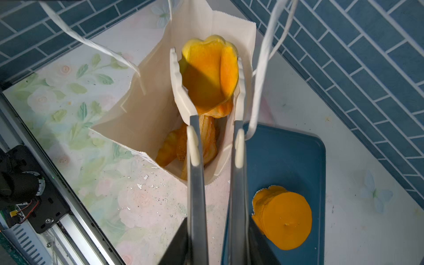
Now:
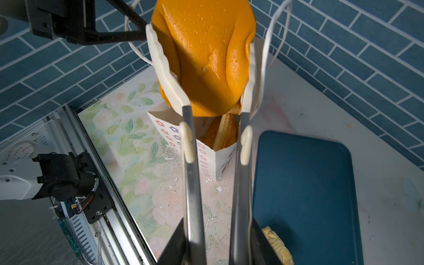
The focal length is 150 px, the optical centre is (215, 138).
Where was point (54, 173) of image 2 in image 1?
out of view
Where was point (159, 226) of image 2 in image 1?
[128, 230]
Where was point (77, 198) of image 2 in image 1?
[17, 205]
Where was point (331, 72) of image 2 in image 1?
[318, 60]
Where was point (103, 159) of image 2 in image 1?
[49, 154]
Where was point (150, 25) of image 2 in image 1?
moved
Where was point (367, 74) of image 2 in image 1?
[353, 68]
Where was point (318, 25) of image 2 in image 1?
[314, 2]
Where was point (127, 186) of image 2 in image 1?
[85, 187]
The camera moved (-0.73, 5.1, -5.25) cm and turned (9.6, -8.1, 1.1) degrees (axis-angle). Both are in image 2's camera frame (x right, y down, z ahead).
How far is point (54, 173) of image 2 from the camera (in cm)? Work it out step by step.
Match in image 1: out of view, so can't triangulate
Depth by eye ~ 31.2 cm
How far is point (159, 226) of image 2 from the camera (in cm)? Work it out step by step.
Match in image 1: (128, 230)
Lens distortion: small, but non-square pixels can throw off triangulation
Depth by eye ~ 40.9 cm
